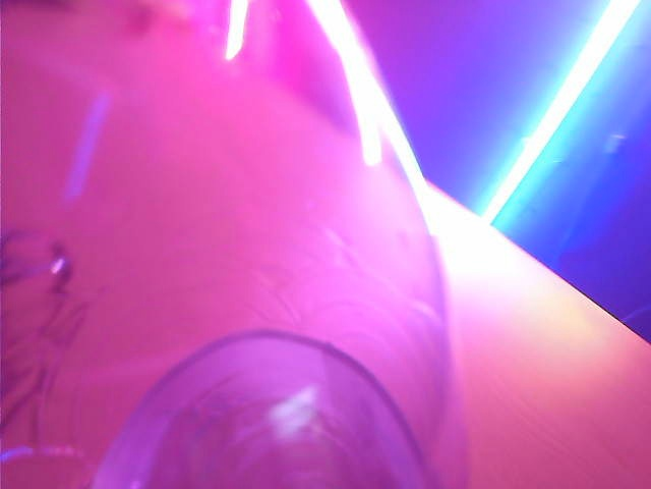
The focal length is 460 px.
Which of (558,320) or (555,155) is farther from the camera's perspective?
(555,155)

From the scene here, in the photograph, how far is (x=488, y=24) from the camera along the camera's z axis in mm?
1630

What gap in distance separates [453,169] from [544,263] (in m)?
0.500

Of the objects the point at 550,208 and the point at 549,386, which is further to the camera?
the point at 550,208

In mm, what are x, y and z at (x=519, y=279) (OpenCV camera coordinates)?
(211, 41, 520)

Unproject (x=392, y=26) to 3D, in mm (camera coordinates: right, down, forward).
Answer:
(239, -848, 1826)

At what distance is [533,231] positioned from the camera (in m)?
1.754

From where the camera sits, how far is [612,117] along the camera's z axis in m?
1.488

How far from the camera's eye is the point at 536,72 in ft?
5.204

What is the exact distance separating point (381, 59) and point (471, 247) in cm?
154.5

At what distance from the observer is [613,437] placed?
1.243ft

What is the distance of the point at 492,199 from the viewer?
1815mm

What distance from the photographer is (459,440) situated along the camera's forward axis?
0.325m

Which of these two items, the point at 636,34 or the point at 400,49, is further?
the point at 400,49

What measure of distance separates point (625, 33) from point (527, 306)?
135.9cm

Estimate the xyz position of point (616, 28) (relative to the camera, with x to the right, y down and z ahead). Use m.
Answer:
(0.879, -0.661, 1.423)

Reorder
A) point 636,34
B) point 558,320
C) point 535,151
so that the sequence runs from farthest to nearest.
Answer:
point 535,151 > point 636,34 > point 558,320

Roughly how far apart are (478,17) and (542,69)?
0.963ft

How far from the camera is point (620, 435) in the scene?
1.259ft

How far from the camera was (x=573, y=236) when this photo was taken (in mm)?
1661

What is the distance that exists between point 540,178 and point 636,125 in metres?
0.330

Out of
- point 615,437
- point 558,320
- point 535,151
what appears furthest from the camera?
point 535,151

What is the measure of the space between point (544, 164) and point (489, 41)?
0.477m
